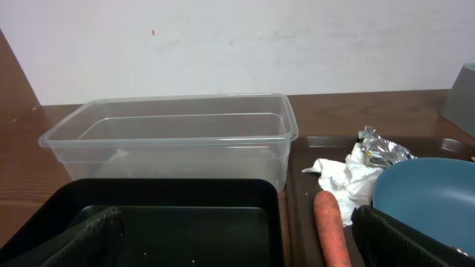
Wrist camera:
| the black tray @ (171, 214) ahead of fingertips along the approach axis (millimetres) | 157 |
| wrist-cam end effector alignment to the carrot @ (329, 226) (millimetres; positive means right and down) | [94, 124] |
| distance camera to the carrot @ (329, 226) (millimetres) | 249 |
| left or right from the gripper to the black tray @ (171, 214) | left |
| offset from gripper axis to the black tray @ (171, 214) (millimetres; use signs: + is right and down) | [-86, 153] |
